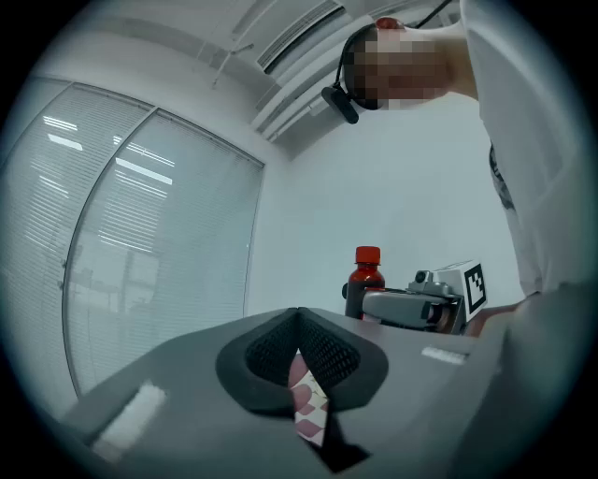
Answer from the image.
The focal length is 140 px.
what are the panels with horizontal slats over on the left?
They're glass panels with blinds.

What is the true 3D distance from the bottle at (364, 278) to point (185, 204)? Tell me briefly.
Estimated: 1105 millimeters.

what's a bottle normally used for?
It's used to hold and pour liquids.

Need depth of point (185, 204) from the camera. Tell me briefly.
790 millimeters from the camera.

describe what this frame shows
A fisheye wrist-camera view of dark gripper jaws around a pink-and-white patterned piece, with a red-capped bottle, a device with a black-and-white square marker and a person with a blurred face in a pale room with glass panels.

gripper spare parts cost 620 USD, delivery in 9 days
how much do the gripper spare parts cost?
620 USD

